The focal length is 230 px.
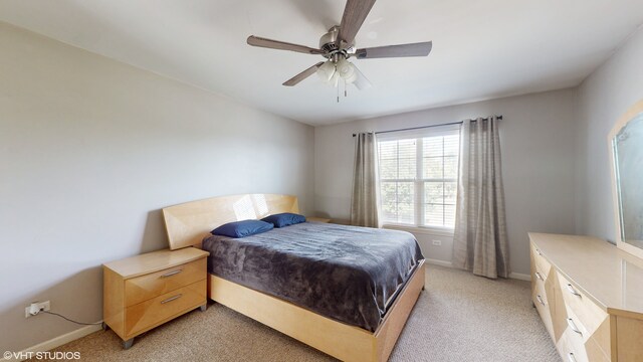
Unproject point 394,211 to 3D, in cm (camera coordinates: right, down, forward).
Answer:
(129, 54, 405)

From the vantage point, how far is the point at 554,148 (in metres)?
2.90

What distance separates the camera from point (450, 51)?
81.4 inches

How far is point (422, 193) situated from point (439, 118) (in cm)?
122

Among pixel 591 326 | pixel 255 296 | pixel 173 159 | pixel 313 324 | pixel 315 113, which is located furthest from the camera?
pixel 315 113

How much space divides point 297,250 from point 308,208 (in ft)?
8.66

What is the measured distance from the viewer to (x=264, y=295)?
2041 mm

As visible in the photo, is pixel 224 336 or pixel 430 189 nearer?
pixel 224 336

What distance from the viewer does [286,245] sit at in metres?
2.29

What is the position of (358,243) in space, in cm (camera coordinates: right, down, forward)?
(38, 65, 235)

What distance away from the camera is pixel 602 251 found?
1844 mm

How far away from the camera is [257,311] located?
2.07 m

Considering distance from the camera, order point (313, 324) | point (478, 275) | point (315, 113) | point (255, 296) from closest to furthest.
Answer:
point (313, 324) → point (255, 296) → point (478, 275) → point (315, 113)

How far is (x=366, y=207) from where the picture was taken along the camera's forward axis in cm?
408

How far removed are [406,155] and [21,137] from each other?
4.33 meters

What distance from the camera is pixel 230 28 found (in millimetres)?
1731

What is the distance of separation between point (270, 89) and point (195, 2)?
56.5 inches

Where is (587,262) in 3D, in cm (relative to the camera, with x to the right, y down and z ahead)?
(188, 58, 162)

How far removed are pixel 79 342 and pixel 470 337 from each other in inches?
129

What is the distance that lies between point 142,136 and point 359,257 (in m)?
2.49

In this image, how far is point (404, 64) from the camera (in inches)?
90.7

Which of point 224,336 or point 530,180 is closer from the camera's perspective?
point 224,336
